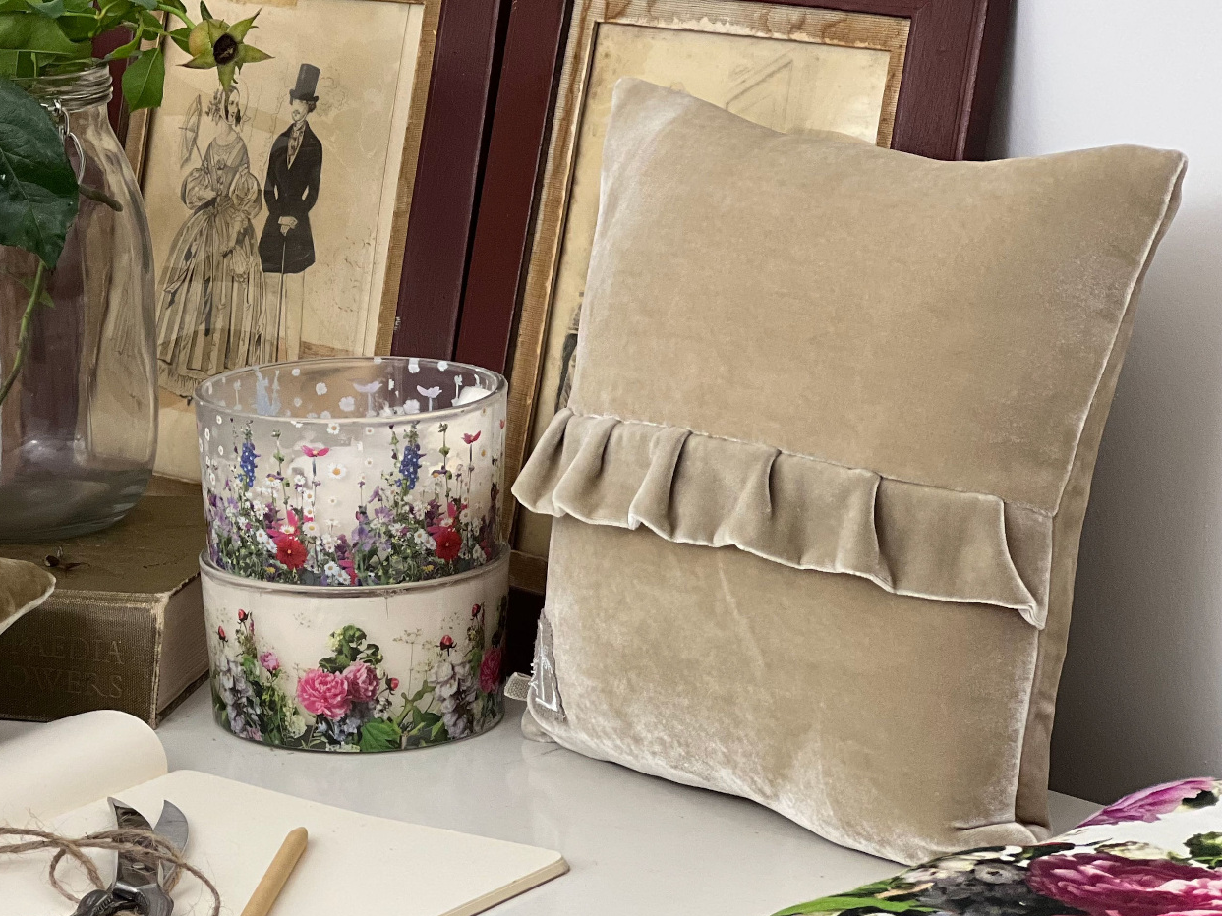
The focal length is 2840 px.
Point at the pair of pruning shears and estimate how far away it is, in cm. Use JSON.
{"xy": [97, 909], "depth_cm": 113.0}
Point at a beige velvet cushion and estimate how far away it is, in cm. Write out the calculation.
Pixel: (832, 464)
Endpoints: (781, 809), (883, 152)
Size in pixels = √((883 − 781)² + (809 − 152)²) = 665 px
Real size ≈ 28.1 cm
Distance from the camera = focal length × real size / size in pixels = 2840 × 28.1 / 665 = 120.0 cm
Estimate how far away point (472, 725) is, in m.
1.365
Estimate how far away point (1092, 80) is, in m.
1.297
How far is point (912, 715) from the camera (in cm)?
118.6
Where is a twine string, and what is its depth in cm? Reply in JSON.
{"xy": [62, 852], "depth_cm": 119.2}
